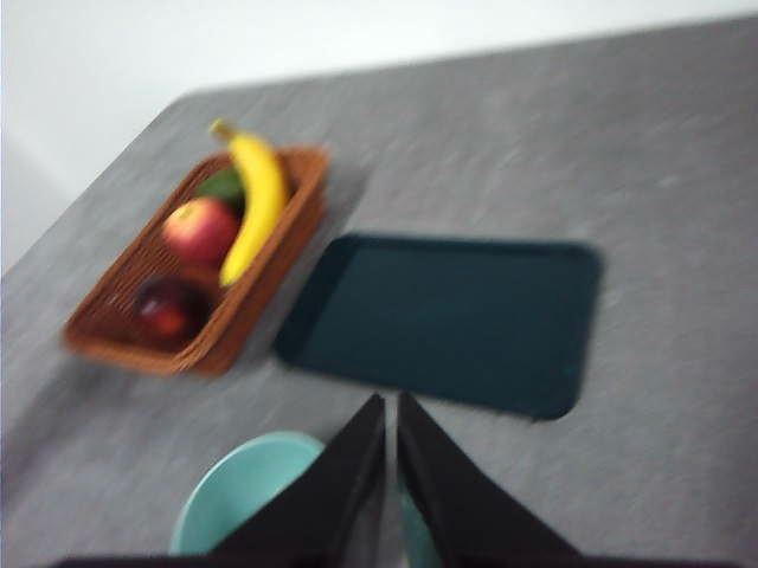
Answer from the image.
- What left-right shift would put the TCP in line with the dark tray near column 445, row 318 in millimeters? A rough figure will do. Format: JSON Use signs: + is right.
- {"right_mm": 48}
- What's the along-axis gap between the gripper tips and the dark tray near column 445, row 318 in millimeters? A rough figure will do. Format: JSON
- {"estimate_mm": 299}
